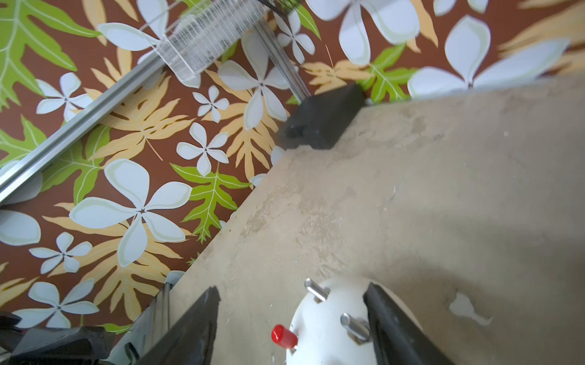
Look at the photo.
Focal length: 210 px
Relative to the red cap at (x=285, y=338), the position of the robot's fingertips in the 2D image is higher.
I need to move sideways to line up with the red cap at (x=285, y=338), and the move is 0.5 centimetres left.
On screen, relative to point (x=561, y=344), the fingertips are higher.
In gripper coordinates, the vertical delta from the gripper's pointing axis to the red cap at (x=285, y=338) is 7.7 centimetres down.
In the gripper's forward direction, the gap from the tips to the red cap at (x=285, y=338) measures 2.5 centimetres.
